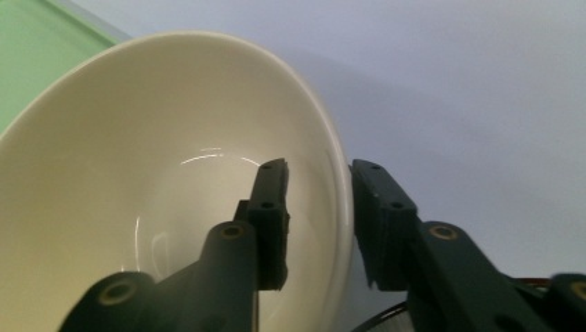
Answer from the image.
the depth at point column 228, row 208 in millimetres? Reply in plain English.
Close to 132 mm.
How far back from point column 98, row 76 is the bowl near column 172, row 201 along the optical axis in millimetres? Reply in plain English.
The bowl near column 172, row 201 is 38 mm farther back.
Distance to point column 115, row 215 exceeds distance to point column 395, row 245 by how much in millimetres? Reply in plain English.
45 mm.
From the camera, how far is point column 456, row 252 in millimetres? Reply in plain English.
Close to 60 mm.
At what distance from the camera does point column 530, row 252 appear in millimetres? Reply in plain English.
Approximately 110 mm.
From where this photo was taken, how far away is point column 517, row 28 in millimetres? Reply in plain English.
Depth: 141 mm.
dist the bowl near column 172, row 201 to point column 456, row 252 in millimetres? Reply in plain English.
My estimate is 111 mm.
